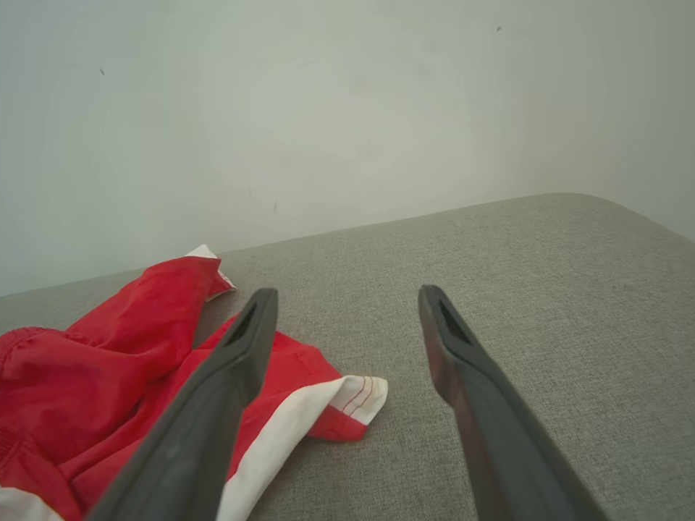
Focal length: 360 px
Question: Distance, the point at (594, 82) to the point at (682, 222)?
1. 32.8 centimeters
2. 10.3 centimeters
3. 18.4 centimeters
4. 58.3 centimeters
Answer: 1.

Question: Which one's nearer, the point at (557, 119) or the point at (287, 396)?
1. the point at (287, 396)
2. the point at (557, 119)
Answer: 1.

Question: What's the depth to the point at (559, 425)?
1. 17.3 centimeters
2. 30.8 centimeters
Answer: 1.

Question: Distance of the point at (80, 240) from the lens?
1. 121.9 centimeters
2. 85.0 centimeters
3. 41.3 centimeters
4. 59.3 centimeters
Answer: 4.

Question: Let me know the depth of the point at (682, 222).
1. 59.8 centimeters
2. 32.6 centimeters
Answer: 1.

